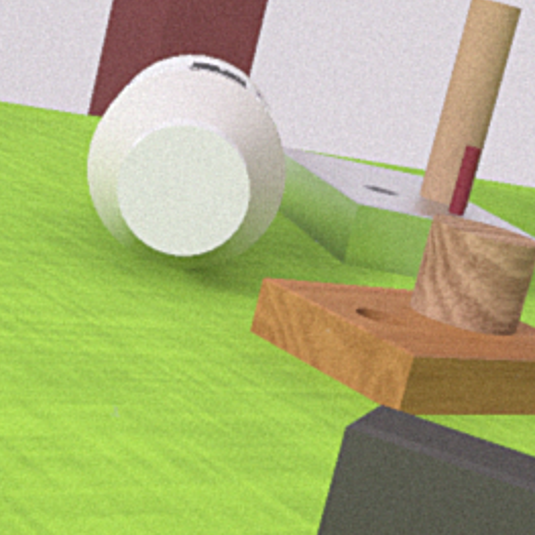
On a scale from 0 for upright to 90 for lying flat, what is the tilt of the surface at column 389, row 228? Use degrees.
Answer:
0
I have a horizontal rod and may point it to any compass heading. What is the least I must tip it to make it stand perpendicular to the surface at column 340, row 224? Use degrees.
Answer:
0
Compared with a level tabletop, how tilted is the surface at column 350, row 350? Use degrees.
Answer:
90
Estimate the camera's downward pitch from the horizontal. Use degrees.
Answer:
11
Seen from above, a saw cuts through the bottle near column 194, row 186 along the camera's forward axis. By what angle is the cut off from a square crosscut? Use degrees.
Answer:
88
